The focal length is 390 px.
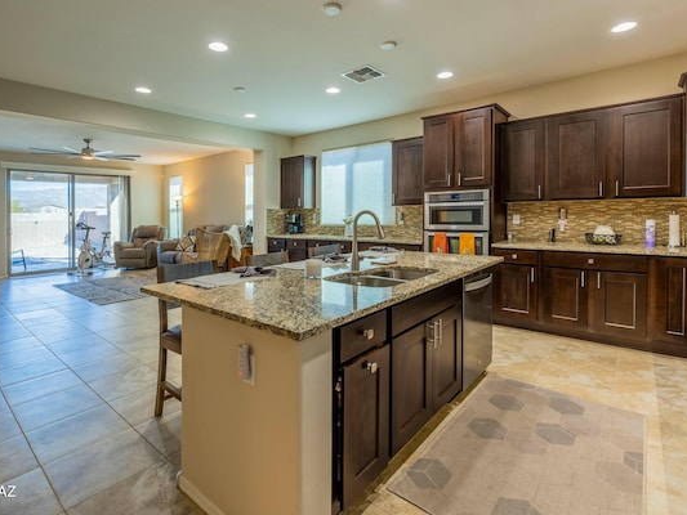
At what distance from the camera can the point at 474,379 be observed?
2.95m

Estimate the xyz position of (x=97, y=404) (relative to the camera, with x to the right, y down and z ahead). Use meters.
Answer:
(-1.67, 1.00, 2.58)

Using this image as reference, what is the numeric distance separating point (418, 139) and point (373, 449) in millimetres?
4392

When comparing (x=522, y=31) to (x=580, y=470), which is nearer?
(x=580, y=470)

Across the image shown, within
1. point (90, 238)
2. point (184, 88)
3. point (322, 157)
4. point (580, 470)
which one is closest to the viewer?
point (580, 470)

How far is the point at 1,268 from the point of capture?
8.09 m

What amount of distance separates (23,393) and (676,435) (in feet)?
13.8

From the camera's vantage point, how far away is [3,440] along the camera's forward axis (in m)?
2.13

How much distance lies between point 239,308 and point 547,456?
1809 millimetres

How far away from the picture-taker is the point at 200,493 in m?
1.70

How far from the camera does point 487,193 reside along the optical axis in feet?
14.6

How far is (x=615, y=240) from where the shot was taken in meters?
4.20

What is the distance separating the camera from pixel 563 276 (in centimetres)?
407

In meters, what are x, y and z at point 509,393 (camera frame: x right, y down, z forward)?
(1.17, 0.96, 2.87)

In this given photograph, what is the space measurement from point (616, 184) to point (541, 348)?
178 centimetres

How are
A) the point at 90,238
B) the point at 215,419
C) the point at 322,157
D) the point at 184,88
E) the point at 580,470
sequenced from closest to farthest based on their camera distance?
1. the point at 215,419
2. the point at 580,470
3. the point at 184,88
4. the point at 322,157
5. the point at 90,238

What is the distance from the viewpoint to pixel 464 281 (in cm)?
266

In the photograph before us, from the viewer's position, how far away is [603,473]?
6.59 ft

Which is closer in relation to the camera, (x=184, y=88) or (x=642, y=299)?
(x=642, y=299)

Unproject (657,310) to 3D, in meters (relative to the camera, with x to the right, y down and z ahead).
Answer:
(2.77, 0.47, 3.65)

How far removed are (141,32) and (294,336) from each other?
124 inches

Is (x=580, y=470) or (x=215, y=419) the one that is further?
(x=580, y=470)

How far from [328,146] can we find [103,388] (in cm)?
500
